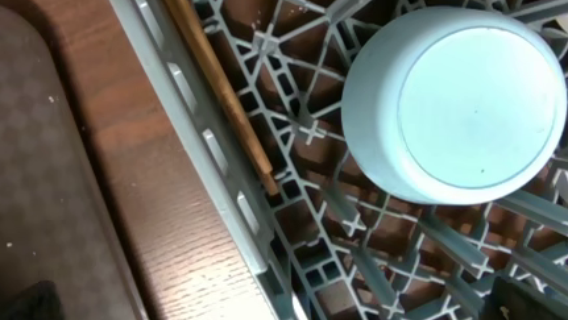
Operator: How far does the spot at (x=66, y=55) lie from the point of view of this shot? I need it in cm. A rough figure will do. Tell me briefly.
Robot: Maybe 29 cm.
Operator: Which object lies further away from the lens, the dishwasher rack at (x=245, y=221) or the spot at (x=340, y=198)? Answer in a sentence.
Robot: It's the spot at (x=340, y=198).
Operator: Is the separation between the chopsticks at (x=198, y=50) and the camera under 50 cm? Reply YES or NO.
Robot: YES.
